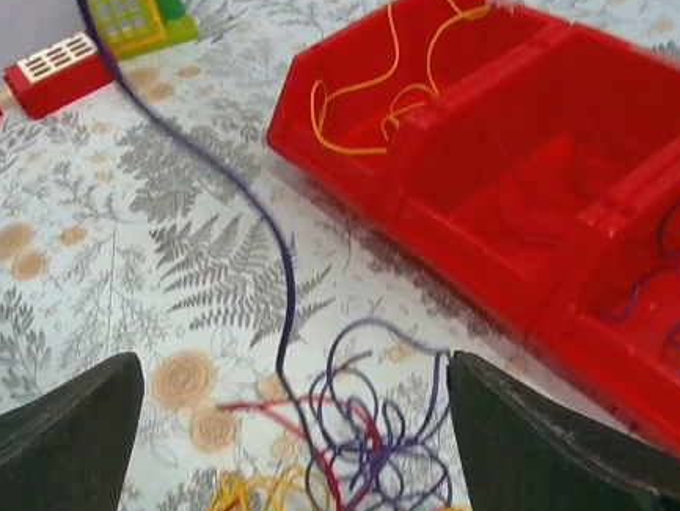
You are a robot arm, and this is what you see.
The spot at 109,5: less than 120 cm from camera?
Yes.
How far away from the viewer does the spot at 24,235 sit?
46.9 cm.
Depth reading at the spot at 27,423?
9.3 cm.
does the spot at 368,285 exceed 18 cm in distance from the camera
Yes.
I want to know how far the spot at 151,508 is from the camera.
30.8 cm.
Tell me the distance from the viewpoint to the spot at 468,384.
13.4 cm.
How long would a straight line from the spot at 109,5 to the spot at 368,285 be?
41.0 cm.
How far is the spot at 151,508 located from the spot at 24,235?
26.5 cm.
